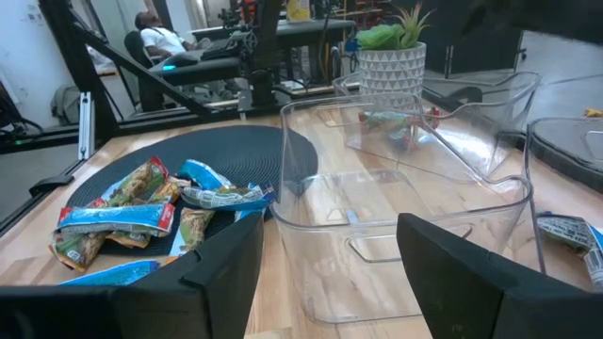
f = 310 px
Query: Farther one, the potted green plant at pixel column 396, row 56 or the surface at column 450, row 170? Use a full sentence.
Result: Out of the potted green plant at pixel column 396, row 56 and the surface at column 450, row 170, the one further from the camera is the potted green plant at pixel column 396, row 56.
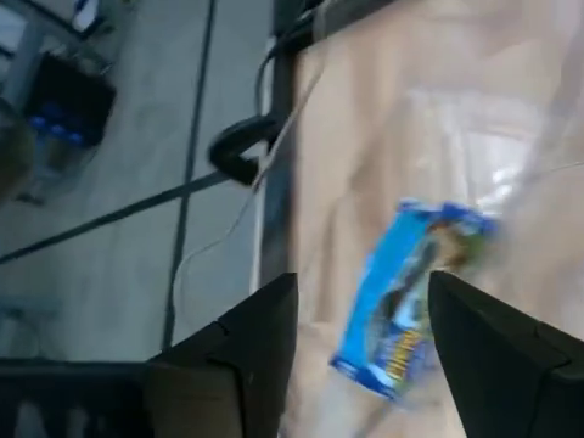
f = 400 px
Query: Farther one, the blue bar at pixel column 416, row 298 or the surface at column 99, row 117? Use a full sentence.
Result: Out of the blue bar at pixel column 416, row 298 and the surface at column 99, row 117, the one further from the camera is the surface at column 99, row 117.
